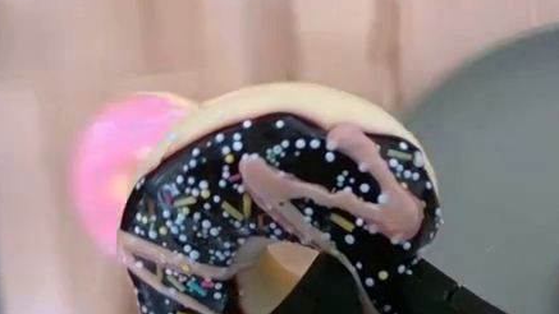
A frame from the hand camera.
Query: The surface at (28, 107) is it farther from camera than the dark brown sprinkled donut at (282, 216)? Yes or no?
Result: Yes
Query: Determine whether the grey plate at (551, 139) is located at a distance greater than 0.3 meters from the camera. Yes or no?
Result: No
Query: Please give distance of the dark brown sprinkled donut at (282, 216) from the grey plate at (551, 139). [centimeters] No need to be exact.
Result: My estimate is 14 centimeters.
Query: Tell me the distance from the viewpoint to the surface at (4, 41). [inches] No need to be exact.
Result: It's roughly 9 inches from the lens.
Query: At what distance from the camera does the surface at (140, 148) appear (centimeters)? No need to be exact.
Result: Roughly 19 centimeters.
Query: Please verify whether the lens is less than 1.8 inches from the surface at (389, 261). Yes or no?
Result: No
